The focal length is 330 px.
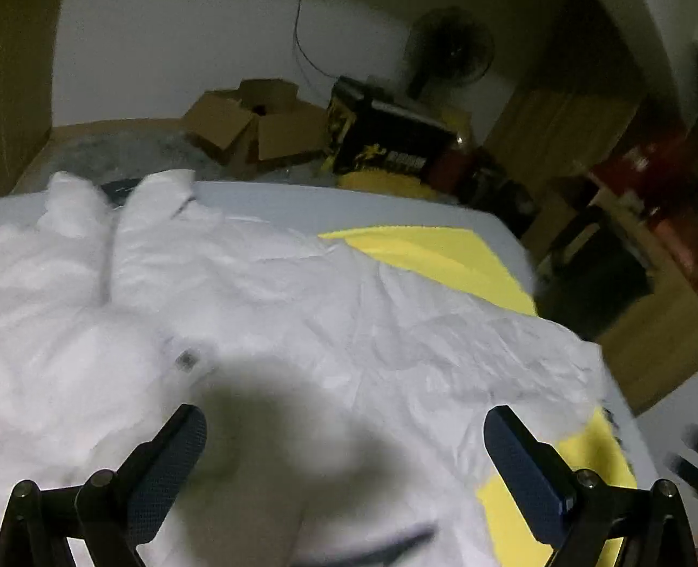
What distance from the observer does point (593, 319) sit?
0.511 meters

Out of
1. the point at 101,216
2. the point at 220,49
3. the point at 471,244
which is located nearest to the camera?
the point at 101,216

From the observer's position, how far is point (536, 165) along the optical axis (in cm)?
182.4

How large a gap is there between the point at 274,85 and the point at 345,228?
4.169ft

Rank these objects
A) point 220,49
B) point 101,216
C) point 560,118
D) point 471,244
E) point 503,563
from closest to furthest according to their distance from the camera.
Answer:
point 503,563 < point 101,216 < point 471,244 < point 220,49 < point 560,118

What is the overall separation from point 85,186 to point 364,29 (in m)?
1.613

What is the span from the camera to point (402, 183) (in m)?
1.670

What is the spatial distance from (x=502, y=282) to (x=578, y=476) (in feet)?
2.034

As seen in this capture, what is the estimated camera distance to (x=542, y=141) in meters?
1.756

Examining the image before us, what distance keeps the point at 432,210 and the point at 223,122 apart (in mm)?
999

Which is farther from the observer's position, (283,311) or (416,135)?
(416,135)

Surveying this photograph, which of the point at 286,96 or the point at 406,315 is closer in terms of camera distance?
the point at 406,315

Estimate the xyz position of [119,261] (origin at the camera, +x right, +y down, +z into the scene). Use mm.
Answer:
(-275, -33, 330)

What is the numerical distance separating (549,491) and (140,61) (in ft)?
6.139

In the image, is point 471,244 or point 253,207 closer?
point 253,207

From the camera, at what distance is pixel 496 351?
1.438 ft

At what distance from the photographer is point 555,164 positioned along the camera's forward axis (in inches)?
66.43

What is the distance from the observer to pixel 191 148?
1.374 meters

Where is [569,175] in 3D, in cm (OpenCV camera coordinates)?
(131.7, -67.8, 160.8)

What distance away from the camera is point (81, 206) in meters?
0.331

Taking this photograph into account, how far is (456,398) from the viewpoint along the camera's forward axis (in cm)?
35.1

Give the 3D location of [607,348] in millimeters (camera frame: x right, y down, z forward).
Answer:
(1271, 288, 1246)

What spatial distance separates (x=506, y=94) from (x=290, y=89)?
1.515 metres
